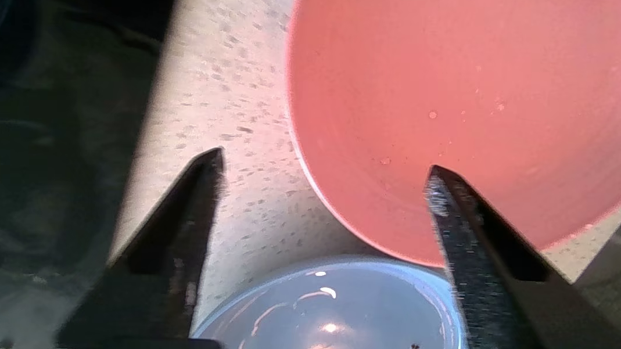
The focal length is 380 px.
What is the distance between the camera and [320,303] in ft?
0.777

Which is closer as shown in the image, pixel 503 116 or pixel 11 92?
pixel 11 92

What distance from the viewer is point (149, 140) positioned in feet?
0.585

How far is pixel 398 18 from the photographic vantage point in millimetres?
183

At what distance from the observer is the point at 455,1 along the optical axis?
18.5 centimetres

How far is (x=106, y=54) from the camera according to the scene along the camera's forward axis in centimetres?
16.1

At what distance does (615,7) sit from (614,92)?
4.5 centimetres

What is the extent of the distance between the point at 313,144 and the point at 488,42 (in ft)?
0.342

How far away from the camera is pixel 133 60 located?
165 millimetres

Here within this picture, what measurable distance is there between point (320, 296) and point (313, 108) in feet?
0.393

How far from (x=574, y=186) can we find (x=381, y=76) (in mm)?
145

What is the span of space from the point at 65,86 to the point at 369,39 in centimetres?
14.0

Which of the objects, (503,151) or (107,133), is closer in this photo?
(107,133)

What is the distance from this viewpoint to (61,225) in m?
0.183

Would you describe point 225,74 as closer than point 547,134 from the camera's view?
Yes

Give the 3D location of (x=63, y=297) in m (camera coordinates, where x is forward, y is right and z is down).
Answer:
(0.193, -0.132, 0.065)

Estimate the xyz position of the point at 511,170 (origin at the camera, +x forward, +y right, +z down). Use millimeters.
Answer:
(225, 115, -2)

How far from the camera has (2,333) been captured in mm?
191

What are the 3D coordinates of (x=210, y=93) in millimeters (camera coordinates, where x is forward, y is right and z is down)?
(177, -47, -38)

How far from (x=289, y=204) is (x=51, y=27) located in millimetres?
135

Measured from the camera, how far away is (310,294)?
0.755ft
